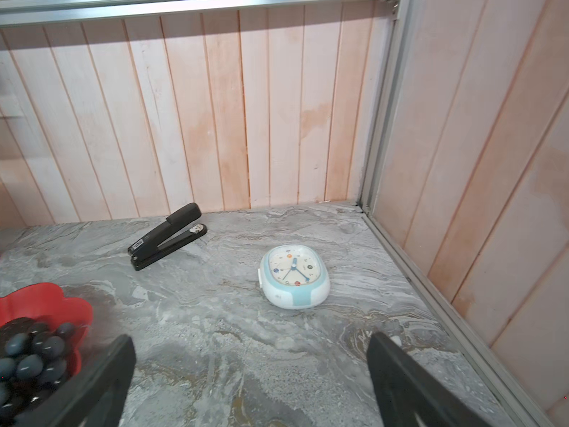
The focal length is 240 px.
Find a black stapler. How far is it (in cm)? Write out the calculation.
Pixel: (147, 250)
Endpoints: (159, 225), (174, 251)
Size in pixels = √((174 − 159)² + (251 − 225)²) = 30 px
True size ≈ 5.6 cm
Depth = focal length × true size ÷ size in pixels = 240 × 5.6 ÷ 30 = 44.8 cm
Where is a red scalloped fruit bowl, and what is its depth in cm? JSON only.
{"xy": [39, 302], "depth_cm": 33.0}
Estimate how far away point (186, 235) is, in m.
0.48
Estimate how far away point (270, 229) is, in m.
0.49
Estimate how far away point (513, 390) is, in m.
0.27
